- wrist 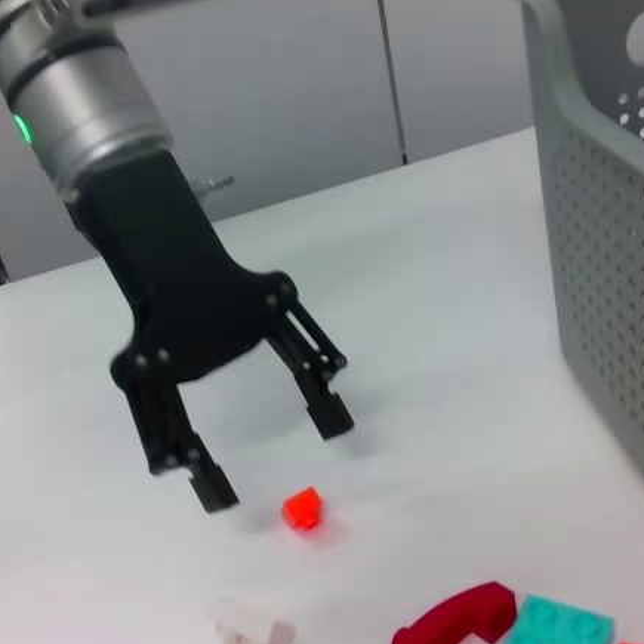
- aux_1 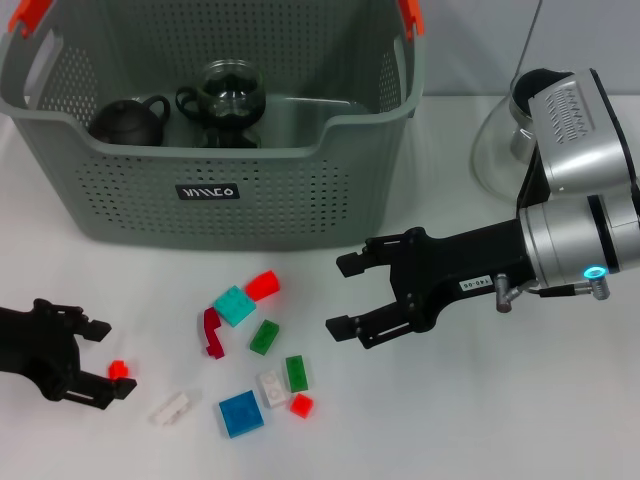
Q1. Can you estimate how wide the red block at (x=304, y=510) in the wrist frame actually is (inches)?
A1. 0.7 inches.

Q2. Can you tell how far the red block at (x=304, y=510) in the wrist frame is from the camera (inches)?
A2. 15.6 inches.

